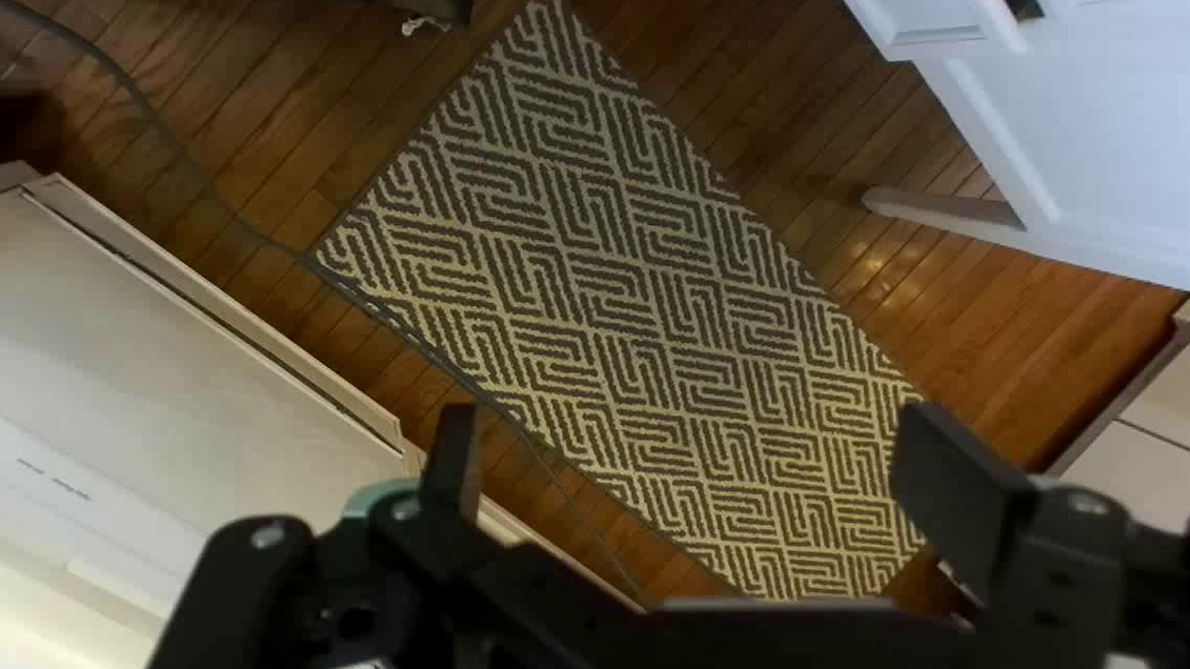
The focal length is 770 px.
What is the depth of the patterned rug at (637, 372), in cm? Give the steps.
Real span ≈ 59.1 cm
Opposite edges: (566, 456), (763, 226)
Span in the image = sqrt((763 - 566)^2 + (456 - 226)^2) = 303 px
Depth = focal length * real span / span in the image = 770 * 59.1 / 303 = 150.2 cm
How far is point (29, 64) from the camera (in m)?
1.140
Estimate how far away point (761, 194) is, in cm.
147.5
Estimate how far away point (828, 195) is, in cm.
151.4
